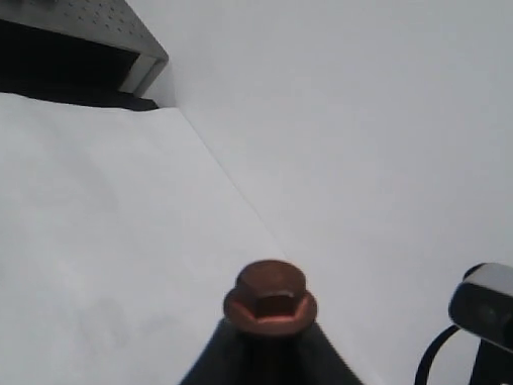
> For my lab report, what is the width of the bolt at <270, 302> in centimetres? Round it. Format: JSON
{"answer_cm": 2}
